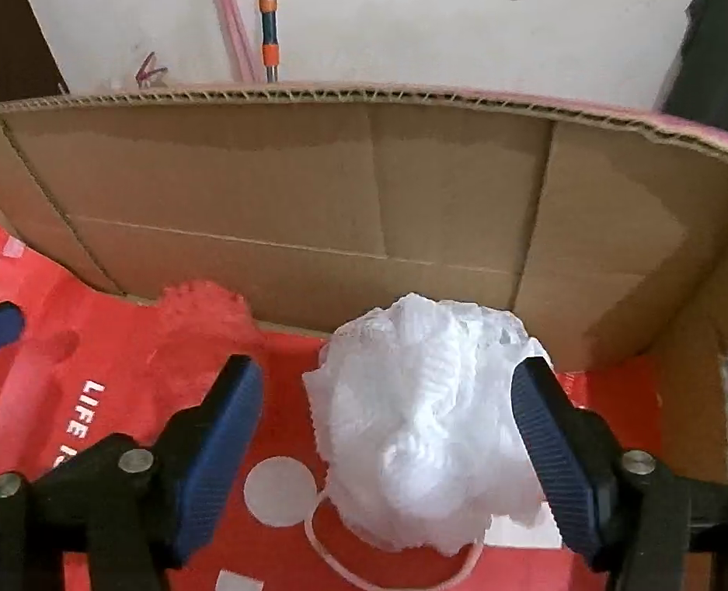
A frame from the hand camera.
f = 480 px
Input: Which of these is closer to the viewer: the cardboard box located at <311, 190> or the red bag located at <283, 581>?
Output: The cardboard box.
Input: Which of these is closer to the viewer: the spot at pixel <605, 361> or the spot at pixel <73, 361>?
Output: The spot at pixel <605, 361>.
Input: Which of these is closer to the viewer: the spot at pixel <722, 148> or the spot at pixel <497, 280>?
Output: The spot at pixel <722, 148>.
